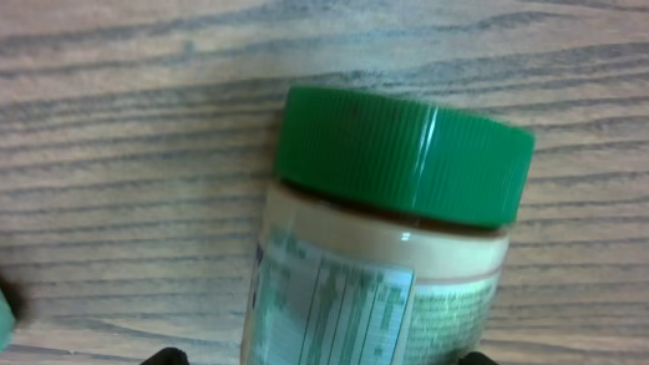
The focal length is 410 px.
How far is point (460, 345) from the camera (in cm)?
9.7
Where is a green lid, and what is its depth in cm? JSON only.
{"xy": [420, 160], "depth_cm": 8.3}
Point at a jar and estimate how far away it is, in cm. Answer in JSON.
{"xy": [397, 184], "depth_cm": 8.4}
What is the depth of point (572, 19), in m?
0.137
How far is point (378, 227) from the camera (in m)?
0.085
